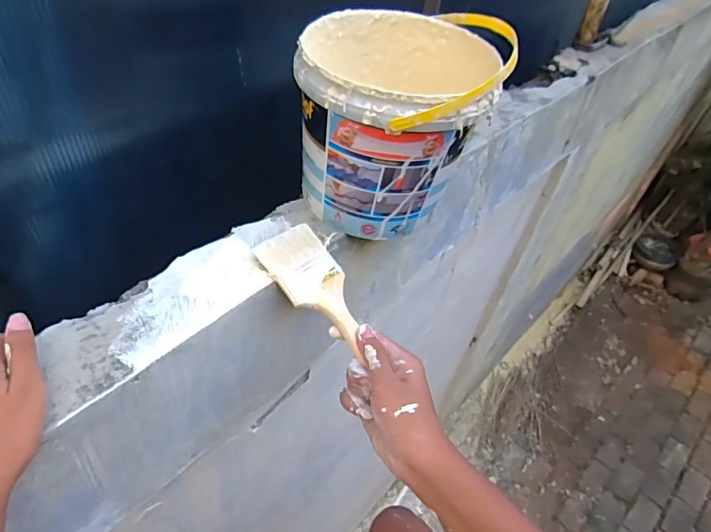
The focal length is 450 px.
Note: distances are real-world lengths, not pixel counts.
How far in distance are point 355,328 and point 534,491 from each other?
2.096 meters

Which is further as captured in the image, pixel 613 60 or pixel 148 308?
pixel 613 60

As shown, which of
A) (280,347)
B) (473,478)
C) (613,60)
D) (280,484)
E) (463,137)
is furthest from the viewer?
(613,60)

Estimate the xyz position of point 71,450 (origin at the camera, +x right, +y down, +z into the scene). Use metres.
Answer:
(-0.233, 0.150, 0.355)

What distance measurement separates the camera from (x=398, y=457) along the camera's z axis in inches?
16.16

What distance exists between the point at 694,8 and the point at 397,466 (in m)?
1.474

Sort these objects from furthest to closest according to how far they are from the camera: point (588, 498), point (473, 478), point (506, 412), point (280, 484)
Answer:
1. point (506, 412)
2. point (588, 498)
3. point (280, 484)
4. point (473, 478)

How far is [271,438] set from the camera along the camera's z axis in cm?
71.5

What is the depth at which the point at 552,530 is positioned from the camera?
2.057 metres

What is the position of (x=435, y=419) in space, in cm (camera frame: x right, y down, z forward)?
(6.7, 13.4, 41.9)

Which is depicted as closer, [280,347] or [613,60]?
[280,347]

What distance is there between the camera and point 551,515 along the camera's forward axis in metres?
2.080

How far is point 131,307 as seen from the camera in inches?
16.13

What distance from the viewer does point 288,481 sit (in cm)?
89.3

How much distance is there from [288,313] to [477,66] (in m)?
0.346

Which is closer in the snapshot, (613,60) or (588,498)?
(613,60)

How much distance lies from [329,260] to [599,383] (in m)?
2.477

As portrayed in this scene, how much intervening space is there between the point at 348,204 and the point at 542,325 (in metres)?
2.509

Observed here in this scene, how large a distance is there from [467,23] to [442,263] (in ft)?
1.570

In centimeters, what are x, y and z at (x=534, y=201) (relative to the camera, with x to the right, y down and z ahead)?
(42.0, -15.8, 111.6)

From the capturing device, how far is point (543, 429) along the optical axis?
92.32 inches

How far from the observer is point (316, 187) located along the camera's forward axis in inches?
19.78

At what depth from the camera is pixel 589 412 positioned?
7.860 ft
